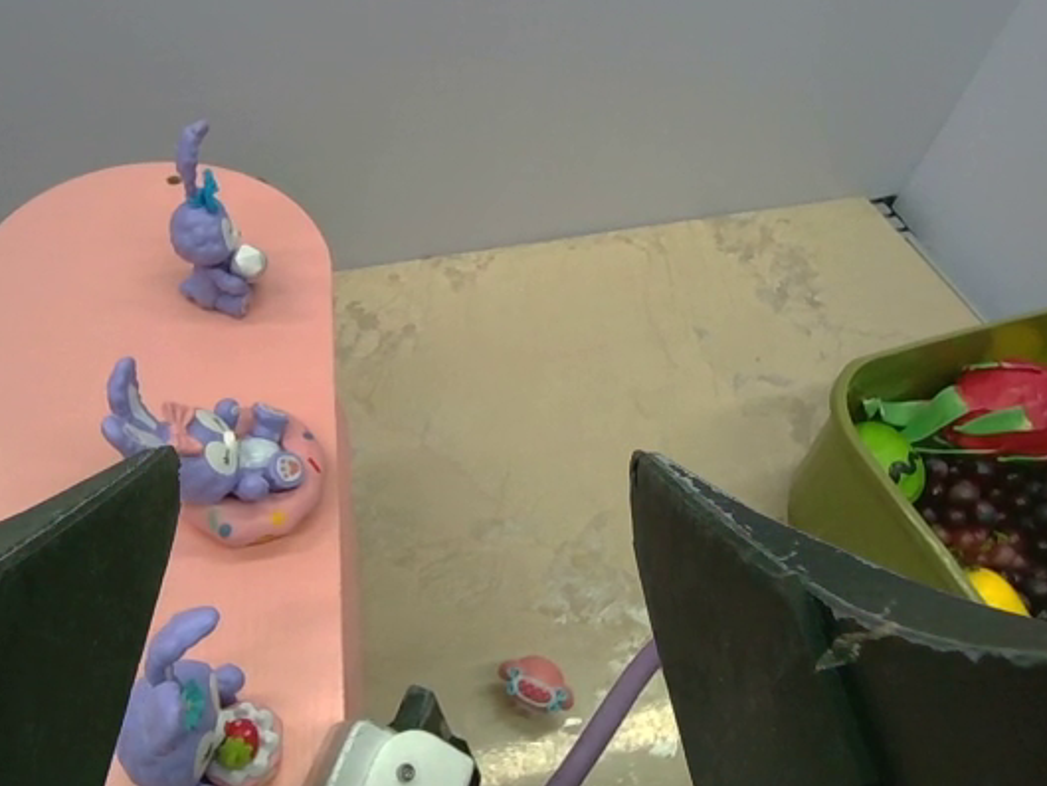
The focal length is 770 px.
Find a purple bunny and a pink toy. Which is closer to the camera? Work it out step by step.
Purple bunny: pixel (226, 266), depth ≈ 36.7 cm
Pink toy: pixel (535, 682), depth ≈ 56.8 cm
Comparison: 36.7 < 56.8
Answer: purple bunny
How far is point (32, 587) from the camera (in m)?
0.093
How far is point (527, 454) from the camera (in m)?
0.757
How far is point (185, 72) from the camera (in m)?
0.680
